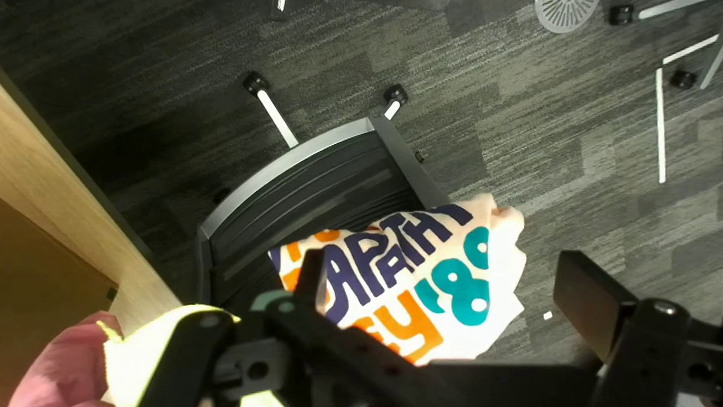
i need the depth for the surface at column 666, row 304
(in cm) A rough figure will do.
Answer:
Somewhere near 12 centimetres.
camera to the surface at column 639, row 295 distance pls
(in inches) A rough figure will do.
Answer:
It's 79 inches away.
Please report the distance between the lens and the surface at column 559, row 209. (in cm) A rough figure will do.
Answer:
Its depth is about 169 centimetres.
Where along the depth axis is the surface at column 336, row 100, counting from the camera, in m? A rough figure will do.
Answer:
1.33 metres, roughly.
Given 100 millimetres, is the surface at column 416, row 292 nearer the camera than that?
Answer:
No.
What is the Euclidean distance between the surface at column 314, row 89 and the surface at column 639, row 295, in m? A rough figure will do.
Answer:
They're about 1.77 metres apart.
